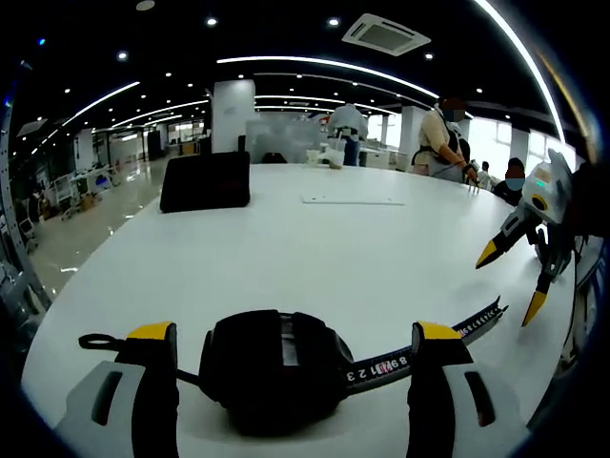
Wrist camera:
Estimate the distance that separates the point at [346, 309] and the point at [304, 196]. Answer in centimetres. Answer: 38.8
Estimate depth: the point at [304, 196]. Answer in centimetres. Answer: 55.1
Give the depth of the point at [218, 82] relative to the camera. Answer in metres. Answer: 3.746
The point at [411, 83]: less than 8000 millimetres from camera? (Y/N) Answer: Y
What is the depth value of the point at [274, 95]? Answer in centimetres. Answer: 501.2
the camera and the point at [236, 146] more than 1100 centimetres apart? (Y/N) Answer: N
